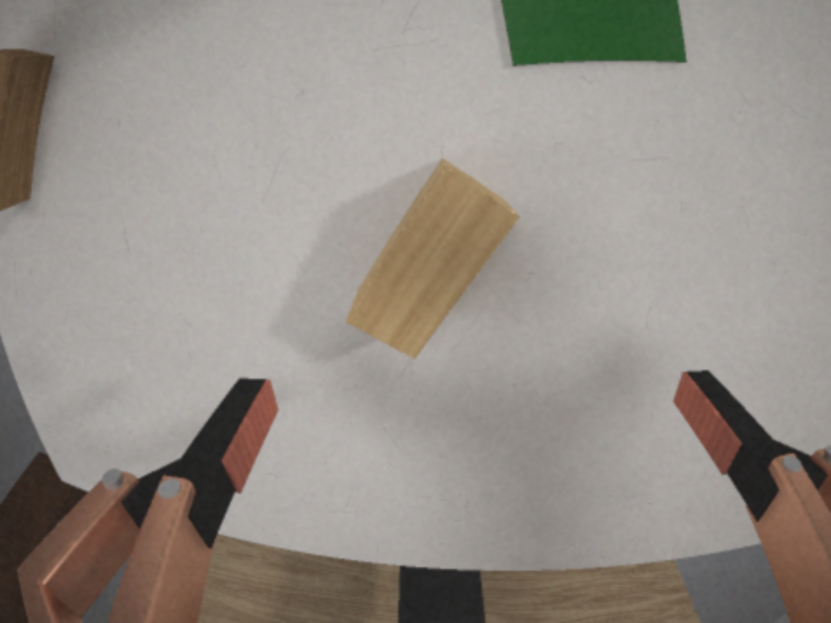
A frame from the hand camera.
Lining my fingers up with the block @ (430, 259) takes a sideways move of 0.5 inches left.
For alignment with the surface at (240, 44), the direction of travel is left.
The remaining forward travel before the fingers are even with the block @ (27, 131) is 3.2 inches.
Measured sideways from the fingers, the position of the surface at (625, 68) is 2.7 inches right.
